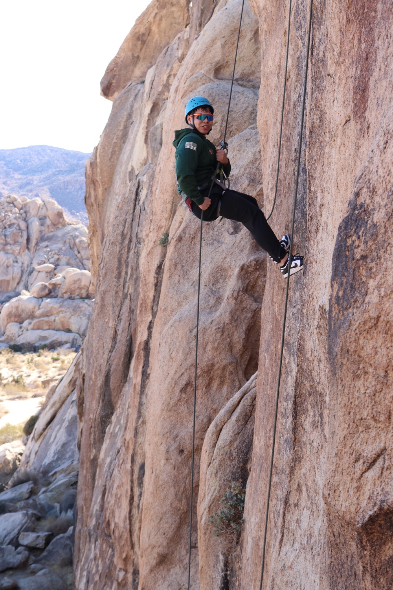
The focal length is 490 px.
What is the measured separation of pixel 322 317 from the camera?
11.7 feet

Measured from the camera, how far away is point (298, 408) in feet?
12.8

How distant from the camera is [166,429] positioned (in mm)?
7062

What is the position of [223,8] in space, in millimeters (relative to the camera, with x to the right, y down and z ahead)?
(559, -6038, 10383)

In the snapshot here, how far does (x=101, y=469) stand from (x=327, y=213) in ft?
26.4

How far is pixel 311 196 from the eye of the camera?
4.04 m

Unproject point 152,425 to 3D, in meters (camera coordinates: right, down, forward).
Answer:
(-0.65, 1.94, 7.31)

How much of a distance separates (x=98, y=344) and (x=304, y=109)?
27.5ft

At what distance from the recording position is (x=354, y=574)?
119 inches

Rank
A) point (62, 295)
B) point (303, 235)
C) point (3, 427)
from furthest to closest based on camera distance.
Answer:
point (62, 295) > point (3, 427) > point (303, 235)

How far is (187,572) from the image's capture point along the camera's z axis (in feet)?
20.9

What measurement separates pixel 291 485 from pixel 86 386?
29.5 feet

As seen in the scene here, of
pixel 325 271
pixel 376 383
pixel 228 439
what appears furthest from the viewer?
pixel 228 439

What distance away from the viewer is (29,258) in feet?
162

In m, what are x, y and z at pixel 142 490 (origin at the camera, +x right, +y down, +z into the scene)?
(-0.85, 3.08, 7.75)

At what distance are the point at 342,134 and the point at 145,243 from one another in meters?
6.51

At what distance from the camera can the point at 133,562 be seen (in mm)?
7672

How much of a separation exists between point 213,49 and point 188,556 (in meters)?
8.79

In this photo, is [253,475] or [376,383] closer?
[376,383]

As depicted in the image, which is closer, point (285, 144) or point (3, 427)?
point (285, 144)

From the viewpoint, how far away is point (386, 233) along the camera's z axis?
9.07 ft

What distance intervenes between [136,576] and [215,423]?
350 centimetres

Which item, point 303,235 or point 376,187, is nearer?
point 376,187
